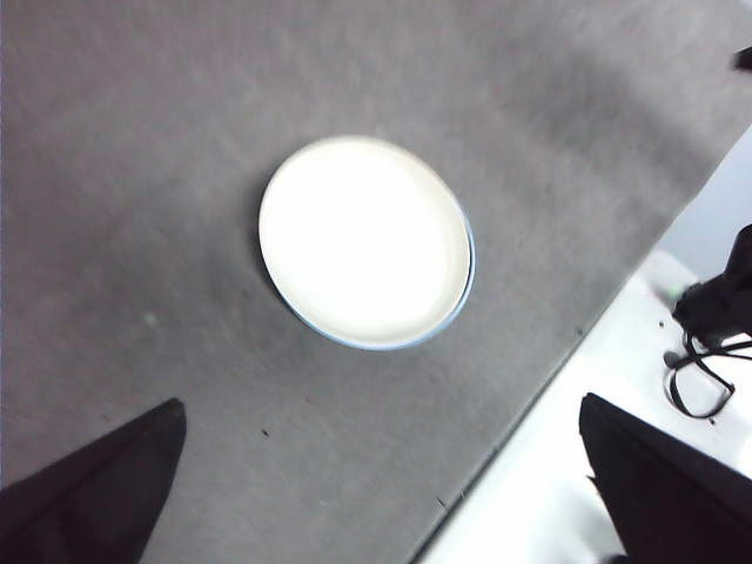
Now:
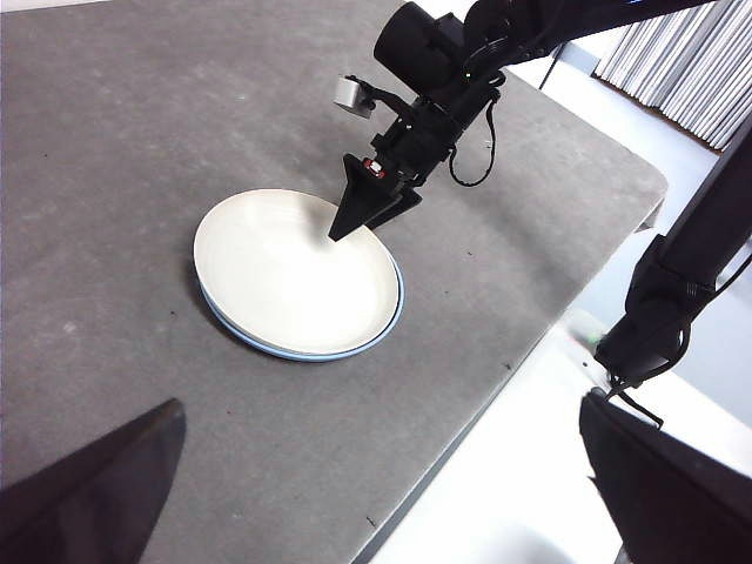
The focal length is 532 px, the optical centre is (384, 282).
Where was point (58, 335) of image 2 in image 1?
[140, 327]
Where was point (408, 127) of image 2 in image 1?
moved
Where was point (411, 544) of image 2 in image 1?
[476, 520]
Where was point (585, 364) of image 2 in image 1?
[662, 325]
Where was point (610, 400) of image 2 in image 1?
[684, 367]
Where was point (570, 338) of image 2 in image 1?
[649, 293]
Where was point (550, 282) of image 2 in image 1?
[635, 221]
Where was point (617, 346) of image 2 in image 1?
[700, 312]
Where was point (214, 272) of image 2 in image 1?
[281, 250]
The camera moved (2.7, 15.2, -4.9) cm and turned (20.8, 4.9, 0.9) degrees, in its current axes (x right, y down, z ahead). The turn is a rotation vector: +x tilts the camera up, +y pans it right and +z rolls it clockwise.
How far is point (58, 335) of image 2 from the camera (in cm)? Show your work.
In image 1: (140, 327)
Lens distortion: small
Without the rotation = (140, 327) rotated by (-20.8, -4.9, -0.9) degrees = (54, 550)
Parallax in y = 550 − 335 = 215 px
Pixels from centre = 550 − 282 = 268 px
Depth = (focal length × move down − pixels from centre × move ahead) / parallax = (532 × 15.2 − 268 × (-4.9)) / 215 = (8086.4 − (-1313.2)) / 215 = 9399.6 / 215 = 43.7 cm
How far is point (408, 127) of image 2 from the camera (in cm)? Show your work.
In image 1: it moved, so can't triangulate
Estimated depth ≈ 47.5 cm
